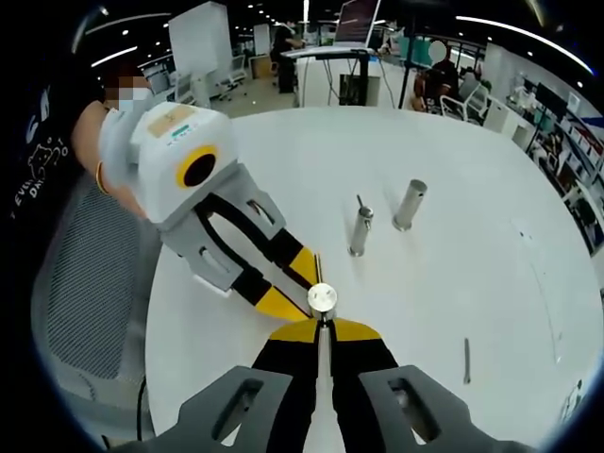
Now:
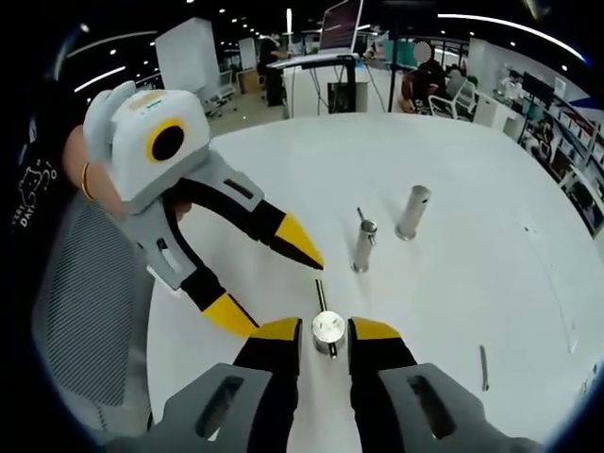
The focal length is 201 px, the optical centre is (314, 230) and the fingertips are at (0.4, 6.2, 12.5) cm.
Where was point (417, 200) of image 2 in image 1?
[414, 193]
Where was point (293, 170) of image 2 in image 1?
[299, 157]
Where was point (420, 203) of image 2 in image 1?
[417, 196]
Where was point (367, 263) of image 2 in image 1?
[363, 248]
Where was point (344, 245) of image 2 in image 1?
[343, 229]
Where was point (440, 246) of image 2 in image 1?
[434, 240]
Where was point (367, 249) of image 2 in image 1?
[363, 234]
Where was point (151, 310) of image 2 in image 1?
[154, 285]
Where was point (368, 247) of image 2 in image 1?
[364, 233]
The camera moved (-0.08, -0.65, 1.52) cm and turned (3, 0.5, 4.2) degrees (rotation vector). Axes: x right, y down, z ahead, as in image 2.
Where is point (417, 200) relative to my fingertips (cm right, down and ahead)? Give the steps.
Same point in image 1: (414, 193)
Lens distortion: small
With the camera's turn undone = (414, 193) rotated by (-3, -0.5, -4.2) degrees = (408, 197)
Shift in x = 408 - 417 = -9 px, too small to triangulate
Depth by eye ≈ 17.4 cm
Right of the camera ≈ 9.9 cm
Down from the camera ≈ -2.9 cm
From the fingertips = (right, down, depth) - fingertips = (9.9, -2.9, 17.4) - (0.4, 6.2, 12.5) = (9.5, -9.1, 4.9) cm
If I closed now, would that point be between the fingertips? no
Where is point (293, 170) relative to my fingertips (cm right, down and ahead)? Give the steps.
Same point in image 1: (299, 157)
Lens distortion: small
With the camera's turn undone = (299, 157) rotated by (-3, -0.5, -4.2) degrees = (293, 170)
Shift in x = 293 - 293 = 0 px, too small to triangulate
Depth by eye ≈ 31.6 cm
Right of the camera ≈ -3.5 cm
Down from the camera ≈ -9.9 cm
From the fingertips = (right, down, depth) - fingertips = (-3.5, -9.9, 31.6) - (0.4, 6.2, 12.5) = (-3.9, -16.1, 19.1) cm
If I closed now, would that point be between the fingertips? no
